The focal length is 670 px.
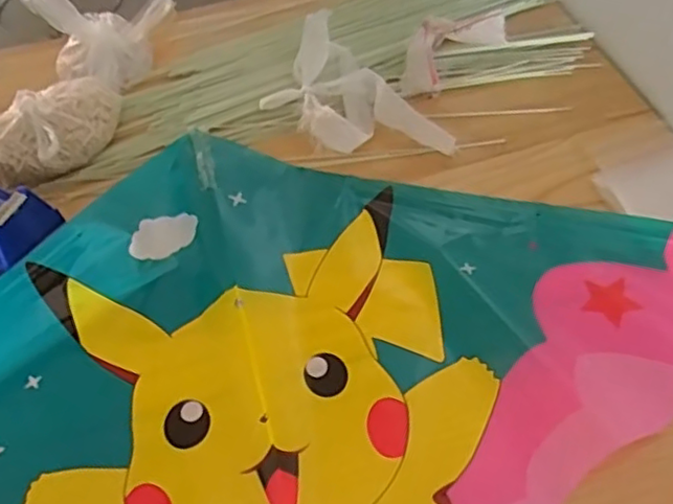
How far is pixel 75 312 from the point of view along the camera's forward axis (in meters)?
0.555

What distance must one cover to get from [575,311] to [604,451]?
11.8cm

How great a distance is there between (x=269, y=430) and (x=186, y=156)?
0.919 ft

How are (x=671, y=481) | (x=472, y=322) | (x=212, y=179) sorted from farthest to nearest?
(x=212, y=179), (x=472, y=322), (x=671, y=481)

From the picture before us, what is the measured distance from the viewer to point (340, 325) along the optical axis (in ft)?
1.765

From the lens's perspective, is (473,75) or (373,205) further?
(473,75)

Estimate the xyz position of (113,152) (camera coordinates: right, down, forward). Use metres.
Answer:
(-0.227, -0.102, 0.677)

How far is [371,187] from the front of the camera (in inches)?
24.82

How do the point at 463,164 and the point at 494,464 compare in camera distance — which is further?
the point at 463,164

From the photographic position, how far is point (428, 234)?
0.582 m

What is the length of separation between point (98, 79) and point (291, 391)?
427mm

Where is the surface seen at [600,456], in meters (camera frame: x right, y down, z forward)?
(0.178, 0.138, 0.453)

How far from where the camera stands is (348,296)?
55.6 cm

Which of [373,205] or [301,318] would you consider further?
[373,205]

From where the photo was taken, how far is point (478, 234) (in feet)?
1.913

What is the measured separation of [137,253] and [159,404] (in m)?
0.139

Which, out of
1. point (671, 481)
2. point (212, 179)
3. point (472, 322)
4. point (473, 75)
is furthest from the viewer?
point (473, 75)

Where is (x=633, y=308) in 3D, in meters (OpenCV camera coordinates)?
(0.236, 0.045, 0.532)

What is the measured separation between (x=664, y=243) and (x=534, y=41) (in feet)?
0.969

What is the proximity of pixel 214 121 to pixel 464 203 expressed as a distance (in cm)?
27.4

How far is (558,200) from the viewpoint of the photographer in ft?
1.993

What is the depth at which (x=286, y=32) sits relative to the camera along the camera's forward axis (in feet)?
2.513

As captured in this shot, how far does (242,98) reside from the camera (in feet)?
2.335
